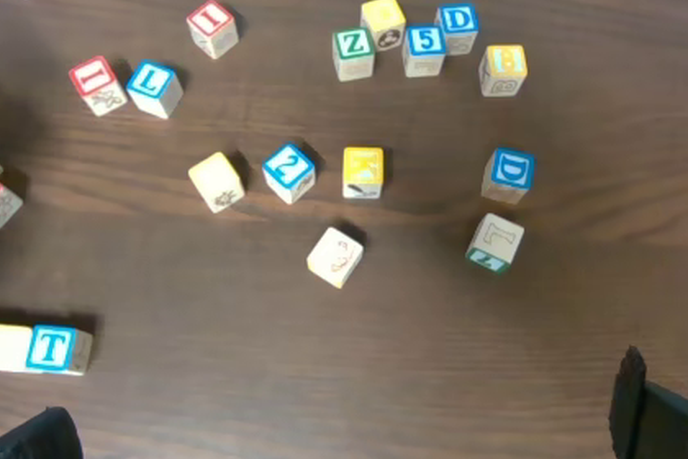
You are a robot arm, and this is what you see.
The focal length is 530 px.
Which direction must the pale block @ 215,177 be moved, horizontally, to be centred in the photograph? right
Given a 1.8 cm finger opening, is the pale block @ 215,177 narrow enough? no
